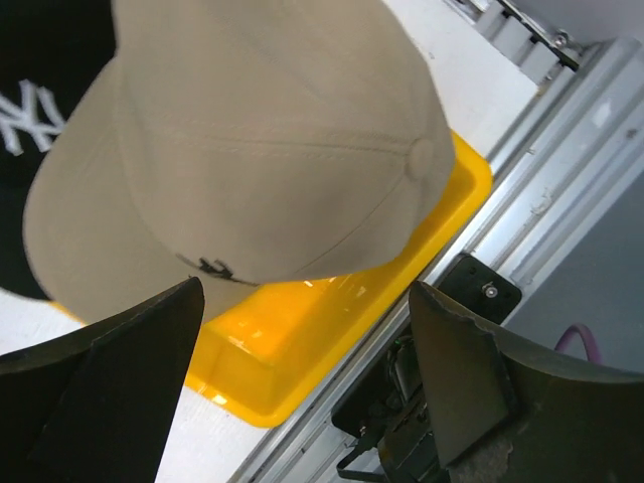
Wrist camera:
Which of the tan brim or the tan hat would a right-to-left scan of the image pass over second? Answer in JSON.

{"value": "the tan brim"}

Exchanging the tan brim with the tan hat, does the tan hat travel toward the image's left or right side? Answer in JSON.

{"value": "left"}

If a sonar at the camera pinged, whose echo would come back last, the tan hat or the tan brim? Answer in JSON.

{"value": "the tan brim"}

